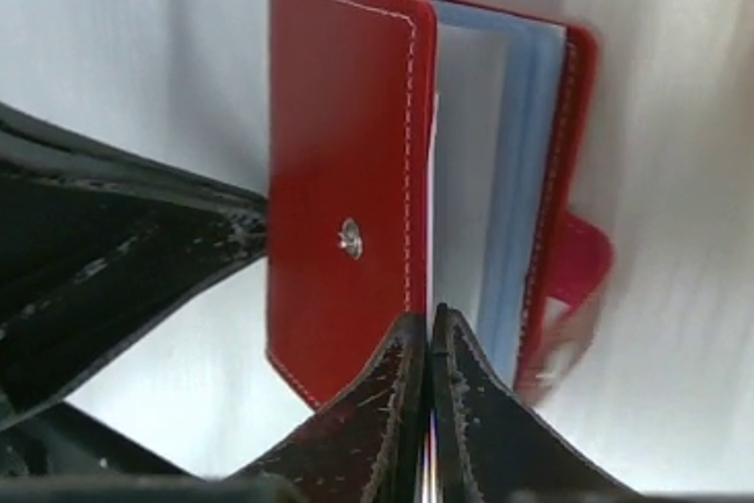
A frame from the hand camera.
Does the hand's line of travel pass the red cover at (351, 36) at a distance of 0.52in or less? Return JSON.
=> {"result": false}
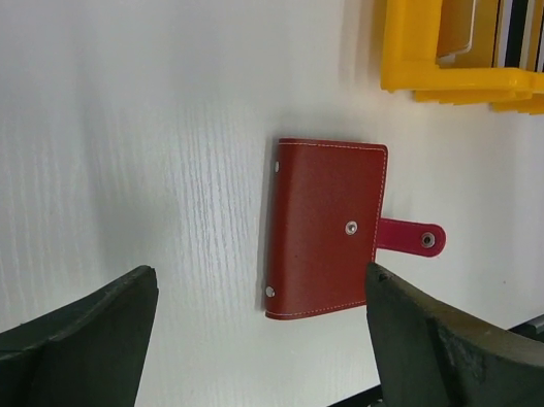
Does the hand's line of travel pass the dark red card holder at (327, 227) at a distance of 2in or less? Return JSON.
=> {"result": false}
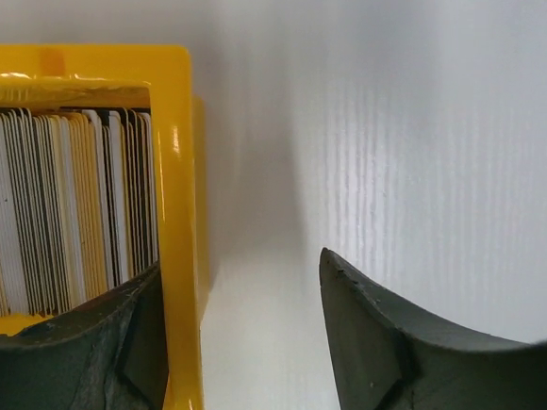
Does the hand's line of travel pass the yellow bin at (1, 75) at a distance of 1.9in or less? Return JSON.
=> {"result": false}
